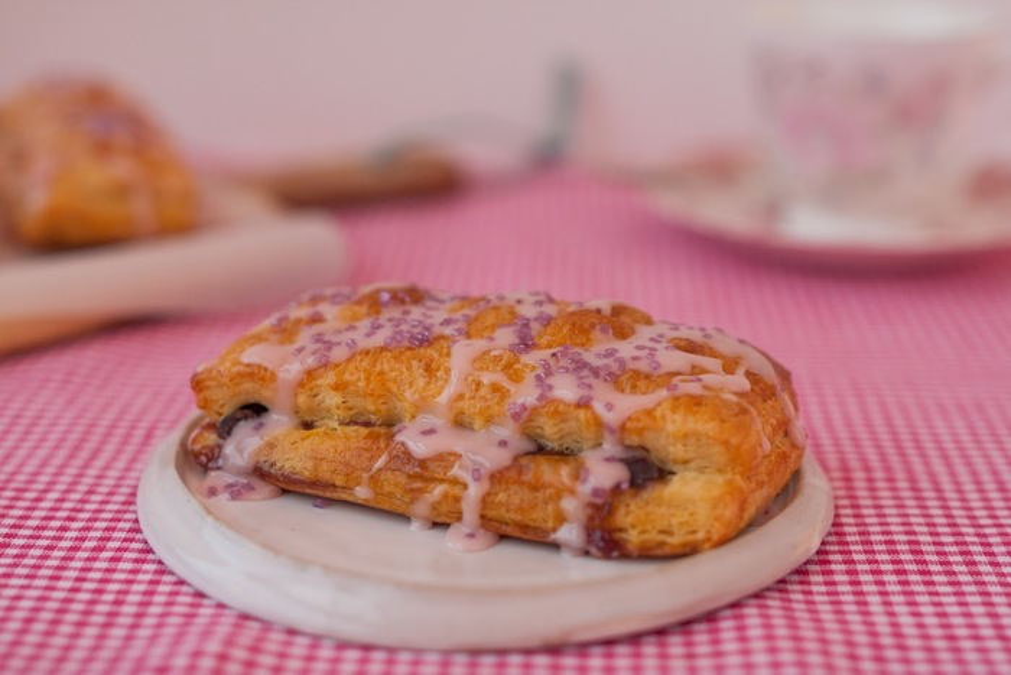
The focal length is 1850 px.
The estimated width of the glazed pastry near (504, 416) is 55 millimetres.
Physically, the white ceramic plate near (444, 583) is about 134 millimetres in length.
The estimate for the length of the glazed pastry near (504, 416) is 136 millimetres.
